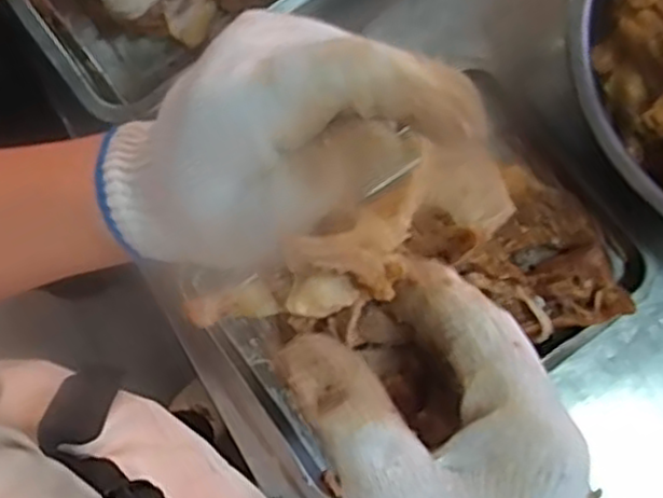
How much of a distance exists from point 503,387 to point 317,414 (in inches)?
2.34

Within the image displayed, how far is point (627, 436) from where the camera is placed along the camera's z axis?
25.24 inches

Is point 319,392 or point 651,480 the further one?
point 651,480

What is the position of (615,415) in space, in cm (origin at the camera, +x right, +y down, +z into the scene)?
(23.1, 13.6, 64.0)

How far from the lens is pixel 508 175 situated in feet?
2.05

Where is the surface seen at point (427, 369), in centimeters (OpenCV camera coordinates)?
(3.5, 4.4, 28.7)

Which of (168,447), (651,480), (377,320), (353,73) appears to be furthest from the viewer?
(651,480)

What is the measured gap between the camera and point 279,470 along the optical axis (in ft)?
2.08

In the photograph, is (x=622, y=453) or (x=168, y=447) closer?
(x=168, y=447)

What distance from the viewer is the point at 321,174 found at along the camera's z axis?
0.25 m

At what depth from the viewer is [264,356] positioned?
25.04 inches

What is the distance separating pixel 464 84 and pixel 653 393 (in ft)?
1.61

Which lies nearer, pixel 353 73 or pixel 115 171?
pixel 353 73

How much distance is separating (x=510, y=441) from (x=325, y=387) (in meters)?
0.06

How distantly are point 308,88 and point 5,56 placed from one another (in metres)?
0.55

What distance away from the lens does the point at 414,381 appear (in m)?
0.29

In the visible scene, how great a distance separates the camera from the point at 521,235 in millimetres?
631

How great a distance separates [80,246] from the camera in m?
0.31

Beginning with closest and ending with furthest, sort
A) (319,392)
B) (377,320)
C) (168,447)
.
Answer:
(319,392), (377,320), (168,447)

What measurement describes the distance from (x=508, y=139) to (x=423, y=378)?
16.88 inches

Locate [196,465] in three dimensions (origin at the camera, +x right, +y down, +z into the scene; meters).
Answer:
(-0.084, 0.135, 0.484)

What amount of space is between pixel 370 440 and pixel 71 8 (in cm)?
59.7

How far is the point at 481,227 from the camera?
11.90 inches
